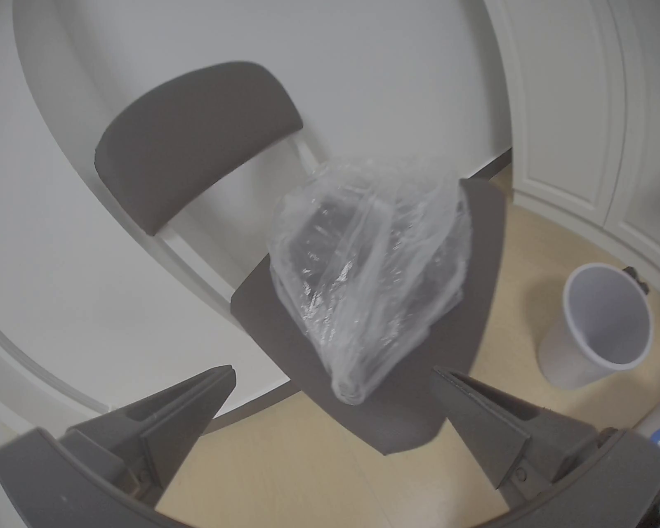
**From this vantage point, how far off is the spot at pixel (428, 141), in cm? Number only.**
67.3

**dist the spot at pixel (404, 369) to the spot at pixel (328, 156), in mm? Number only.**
588

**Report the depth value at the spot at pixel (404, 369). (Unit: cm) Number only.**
16.6

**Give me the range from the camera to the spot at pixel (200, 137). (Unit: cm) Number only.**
28.1

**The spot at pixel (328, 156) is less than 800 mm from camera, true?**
Yes.

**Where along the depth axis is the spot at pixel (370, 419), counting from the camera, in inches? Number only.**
5.9

